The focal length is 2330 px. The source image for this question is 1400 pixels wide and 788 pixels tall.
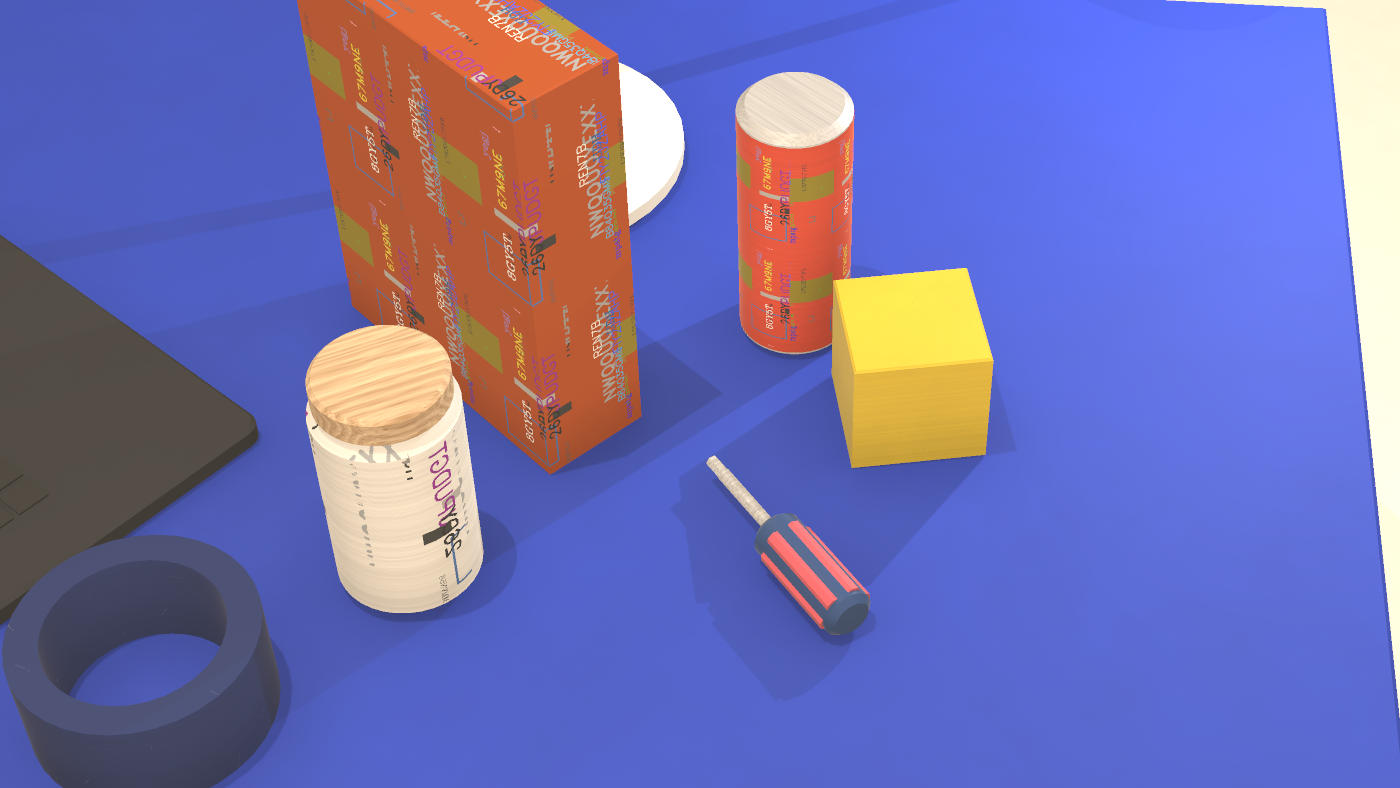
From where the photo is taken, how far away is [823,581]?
983mm

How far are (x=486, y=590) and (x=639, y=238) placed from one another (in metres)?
0.240

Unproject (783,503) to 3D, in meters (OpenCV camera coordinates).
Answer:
(0.038, 0.049, 1.047)

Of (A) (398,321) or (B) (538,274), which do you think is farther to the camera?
(A) (398,321)

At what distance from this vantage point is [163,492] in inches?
41.27

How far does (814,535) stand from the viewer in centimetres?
101.1

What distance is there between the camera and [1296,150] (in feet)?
3.982

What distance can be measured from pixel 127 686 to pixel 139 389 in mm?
168

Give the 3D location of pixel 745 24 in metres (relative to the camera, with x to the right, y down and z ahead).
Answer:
(0.025, -0.207, 1.306)

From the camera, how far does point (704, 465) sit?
3.495ft

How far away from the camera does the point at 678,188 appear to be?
120.6cm

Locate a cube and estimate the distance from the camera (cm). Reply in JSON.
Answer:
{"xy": [910, 367], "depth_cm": 102.0}

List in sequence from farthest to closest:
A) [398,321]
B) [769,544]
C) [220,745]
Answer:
1. [398,321]
2. [769,544]
3. [220,745]

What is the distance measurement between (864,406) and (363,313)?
26.5 centimetres

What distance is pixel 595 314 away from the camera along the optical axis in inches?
40.24

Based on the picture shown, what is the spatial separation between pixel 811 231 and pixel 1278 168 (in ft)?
0.957

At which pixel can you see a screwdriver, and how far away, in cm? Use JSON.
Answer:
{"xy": [803, 563], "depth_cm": 99.1}

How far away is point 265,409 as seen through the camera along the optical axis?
3.606 ft

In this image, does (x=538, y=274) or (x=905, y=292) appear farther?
(x=905, y=292)
